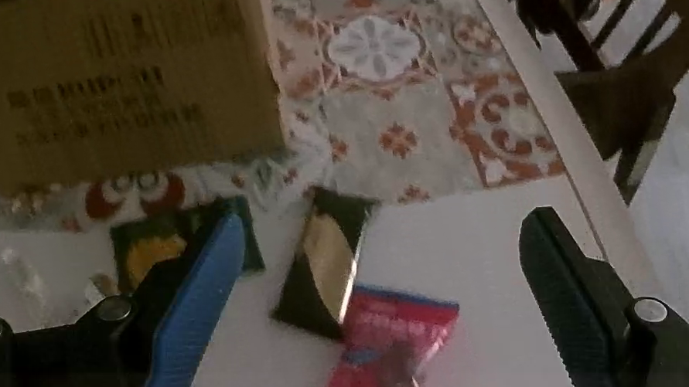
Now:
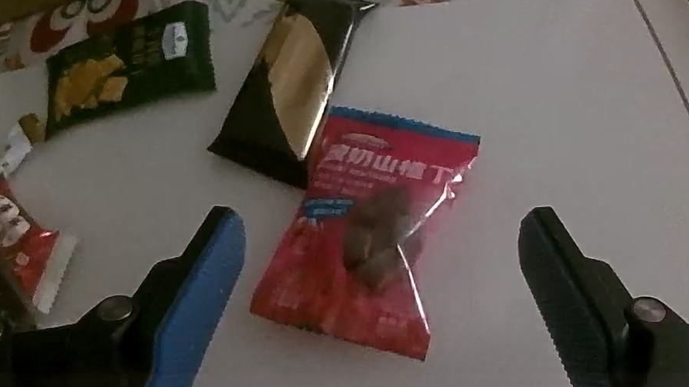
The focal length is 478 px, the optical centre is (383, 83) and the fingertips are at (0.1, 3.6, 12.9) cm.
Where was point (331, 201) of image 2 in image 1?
[364, 352]
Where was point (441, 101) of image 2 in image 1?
[432, 279]
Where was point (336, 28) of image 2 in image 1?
[354, 226]
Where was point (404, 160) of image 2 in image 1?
[409, 321]
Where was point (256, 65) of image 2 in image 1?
[298, 253]
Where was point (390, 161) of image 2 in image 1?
[400, 322]
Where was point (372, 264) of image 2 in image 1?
out of view
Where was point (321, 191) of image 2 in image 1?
[356, 346]
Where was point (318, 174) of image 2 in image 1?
[353, 334]
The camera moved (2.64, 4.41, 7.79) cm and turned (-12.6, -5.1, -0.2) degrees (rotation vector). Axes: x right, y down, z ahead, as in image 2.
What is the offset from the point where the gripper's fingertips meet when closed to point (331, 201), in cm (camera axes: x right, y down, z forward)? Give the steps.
Match in image 1: (364, 352)
Lens distortion: large, but it mostly cancels out here
With the camera's turn undone = (364, 352) rotated by (12.6, 5.1, 0.2) degrees = (406, 227)
Shift in x = 406 − 331 = 75 px
Pixels from centre = 406 − 383 = 23 px
Depth = (focal length × move right − pixels from centre × move ahead) ÷ shift = (478 × 2.64 − 23 × 7.79) ÷ 75 = (1261.92 − 179.17) ÷ 75 = 1082.75 ÷ 75 = 14.4 cm
Right of the camera = (x − centre x) × depth ÷ focal length = (331 − 383) × 14.4 ÷ 478 = -1.6 cm
Down from the camera = (y − centre y) × depth ÷ focal length = (201 − 83) × 14.4 ÷ 478 = 3.6 cm
From the fingertips = (right, down, depth) − fingertips = (-1.6, 3.6, 14.4) − (0.1, 3.6, 12.9) = (-1.7, 0.0, 1.5) cm
Between the fingers? maybe
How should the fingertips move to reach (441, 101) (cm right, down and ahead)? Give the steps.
Match in image 1: (432, 279)
Lens distortion: too large to triangulate
Depth by eye ≈ 18.4 cm
Right of the camera = (x − centre x) × depth ÷ focal length = (441 − 383) × 18.4 ÷ 478 = 2.2 cm
Down from the camera = (y − centre y) × depth ÷ focal length = (101 − 83) × 18.4 ÷ 478 = 0.7 cm
From the fingertips = (right, down, depth) − fingertips = (2.2, 0.7, 18.4) − (0.1, 3.6, 12.9) = (2.1, -2.9, 5.5) cm
Between the fingers? no
